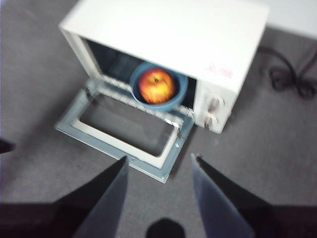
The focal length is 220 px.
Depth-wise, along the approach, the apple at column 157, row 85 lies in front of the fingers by 32 cm.
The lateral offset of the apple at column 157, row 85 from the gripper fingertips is 1 cm to the left.
